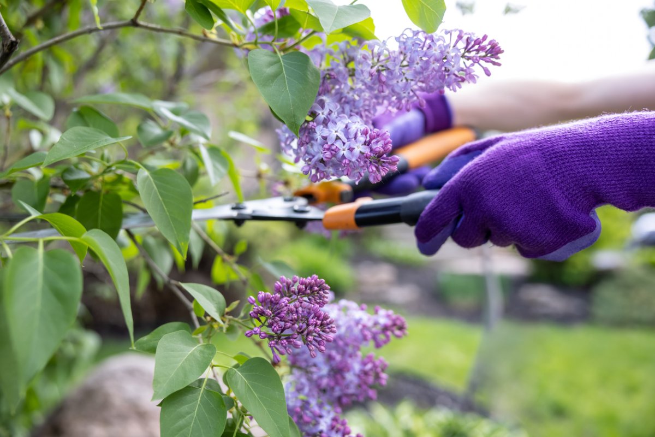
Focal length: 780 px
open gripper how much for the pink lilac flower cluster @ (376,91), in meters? Approximately 0.12 meters.
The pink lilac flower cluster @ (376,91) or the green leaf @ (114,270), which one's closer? It's the green leaf.
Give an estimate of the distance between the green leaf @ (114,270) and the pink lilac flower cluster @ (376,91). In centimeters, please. It comes to 29 centimeters.
